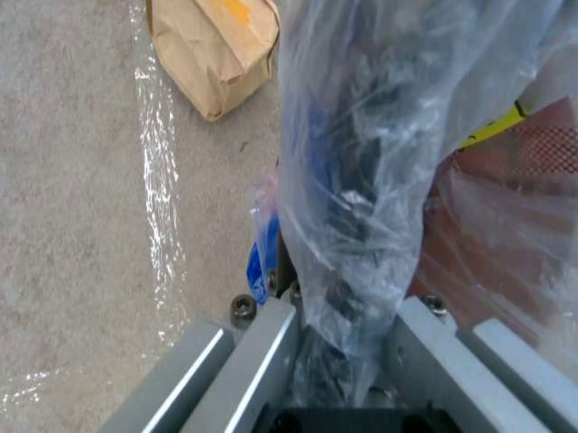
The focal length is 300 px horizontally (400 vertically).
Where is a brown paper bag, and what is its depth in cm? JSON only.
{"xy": [214, 44], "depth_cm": 31.7}
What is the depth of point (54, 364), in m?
0.357
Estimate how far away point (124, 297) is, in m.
0.372
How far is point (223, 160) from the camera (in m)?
0.392
